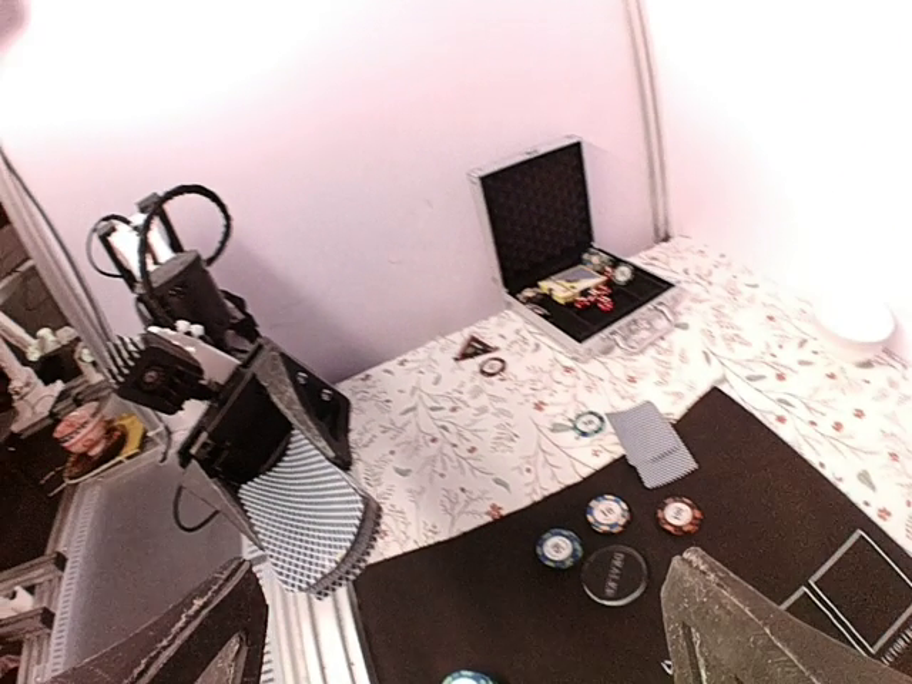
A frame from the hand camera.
The poker chip @ (679,516) is on the left or the right of the end effector?

right

Report the distance the poker chip @ (679,516) lies ahead of the fingertips along the gripper's heading. [inches] Just the number.

9.6

